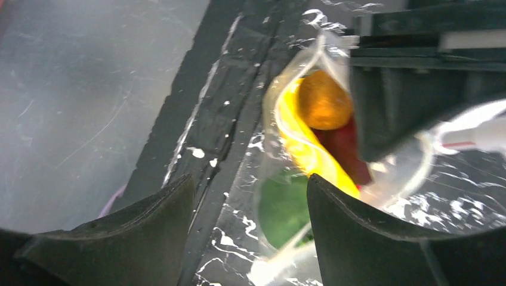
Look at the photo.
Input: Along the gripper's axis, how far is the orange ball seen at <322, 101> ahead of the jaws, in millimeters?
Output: 98
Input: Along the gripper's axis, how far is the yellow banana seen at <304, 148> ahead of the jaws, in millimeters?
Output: 60
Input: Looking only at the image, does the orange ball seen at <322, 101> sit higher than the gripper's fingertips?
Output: yes
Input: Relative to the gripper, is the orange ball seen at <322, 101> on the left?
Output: no
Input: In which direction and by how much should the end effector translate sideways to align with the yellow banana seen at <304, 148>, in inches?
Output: right 1.8
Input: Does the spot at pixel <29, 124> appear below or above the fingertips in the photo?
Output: above
